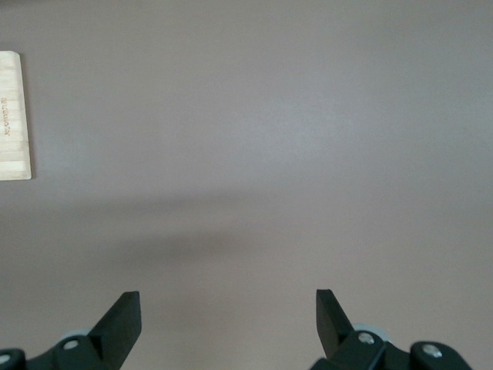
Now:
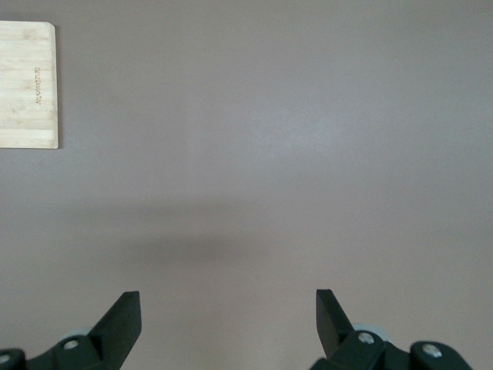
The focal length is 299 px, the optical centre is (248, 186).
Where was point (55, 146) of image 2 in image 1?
[28, 177]
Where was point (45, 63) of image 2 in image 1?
[12, 93]
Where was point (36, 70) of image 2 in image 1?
[3, 101]
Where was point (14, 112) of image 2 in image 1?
out of view
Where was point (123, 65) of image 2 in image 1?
[92, 90]
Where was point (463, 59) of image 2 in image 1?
[439, 65]
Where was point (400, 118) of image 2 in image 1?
[379, 128]
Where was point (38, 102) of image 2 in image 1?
[6, 133]
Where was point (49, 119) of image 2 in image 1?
[20, 149]
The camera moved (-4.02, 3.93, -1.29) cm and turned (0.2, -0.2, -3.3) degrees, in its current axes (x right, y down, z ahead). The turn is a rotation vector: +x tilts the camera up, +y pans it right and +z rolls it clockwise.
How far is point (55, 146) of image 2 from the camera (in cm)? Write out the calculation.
Same point in image 1: (28, 177)
Lens distortion: small
With the camera's turn undone = (28, 177) rotated by (-0.2, 0.2, 3.3) degrees = (30, 165)
Parallax in x = 30 - 55 = -25 px
Pixels from centre = 30 - 248 = -218 px
Depth = (focal length · move right - pixels from centre · move ahead) / parallax = (299 · (-4.02) - (-218) · (-1.29)) / (-25) = (-1201.98 - 281.22) / (-25) = -1483.2 / (-25) = 59.3 cm
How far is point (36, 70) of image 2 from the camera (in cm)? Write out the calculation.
Same point in image 1: (3, 101)
Lens distortion: small
With the camera's turn undone = (3, 101) rotated by (-0.2, 0.2, 3.3) degrees = (10, 88)
Parallax in x = 10 - 36 = -26 px
Pixels from centre = 10 - 248 = -238 px
Depth = (focal length · move right - pixels from centre · move ahead) / parallax = (299 · (-4.02) - (-238) · (-1.29)) / (-26) = (-1201.98 - 307.02) / (-26) = -1509 / (-26) = 58.0 cm
